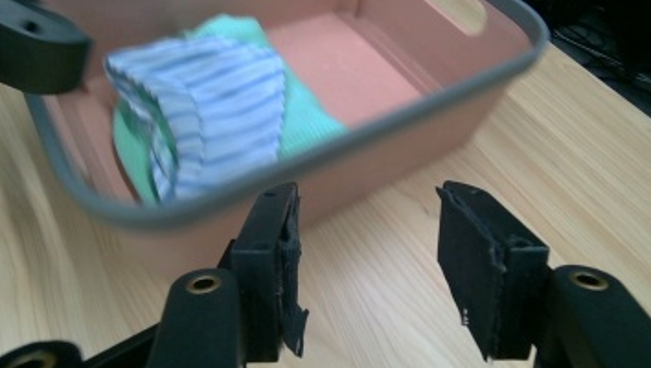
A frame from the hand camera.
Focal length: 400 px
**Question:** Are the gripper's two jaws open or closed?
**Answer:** The jaws are open, with a wide gap between them.

**Question:** How much distance separates the camera from the point at (616, 166)? A rough figure will do. Answer in a sentence.
**Answer:** That's 307 millimetres.

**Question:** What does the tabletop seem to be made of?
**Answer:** It seems to be made of light-coloured wood, or a wood-look material.

**Question:** Estimate the camera's range to the cloth at (197, 103). A rough figure will do. Answer in a sentence.
**Answer:** It's roughly 244 millimetres from the lens.

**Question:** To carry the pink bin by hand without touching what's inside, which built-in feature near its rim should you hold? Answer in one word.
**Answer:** Handle

